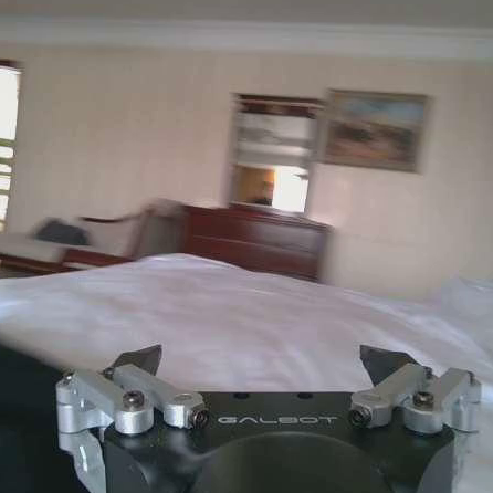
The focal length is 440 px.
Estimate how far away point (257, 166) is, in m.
3.690
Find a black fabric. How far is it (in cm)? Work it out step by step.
Pixel: (53, 230)
Endpoints: (39, 228), (87, 236)
Size in the image = sqrt((87 - 39)**2 + (236 - 228)**2) = 49 px
Actual size ~ 41.2 cm
Distance = focal length * actual size / size in the image = 440 * 41.2 / 49 = 370.0 cm
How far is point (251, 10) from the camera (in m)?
3.412
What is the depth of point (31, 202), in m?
4.284
